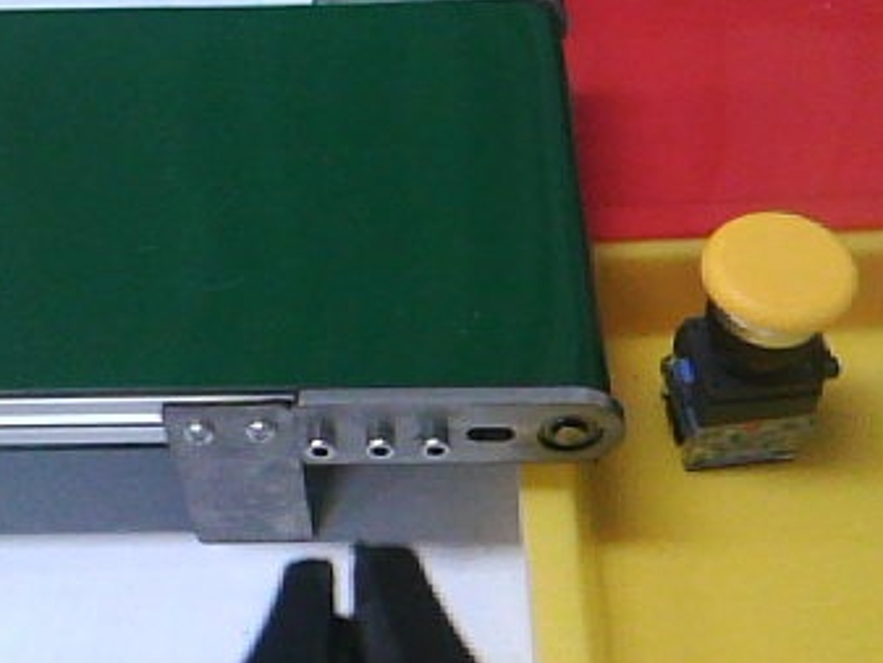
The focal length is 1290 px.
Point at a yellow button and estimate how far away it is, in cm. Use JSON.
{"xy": [776, 268], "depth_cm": 32.3}
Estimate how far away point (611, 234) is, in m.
0.395
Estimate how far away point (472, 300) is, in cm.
33.0
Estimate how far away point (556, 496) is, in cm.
33.7
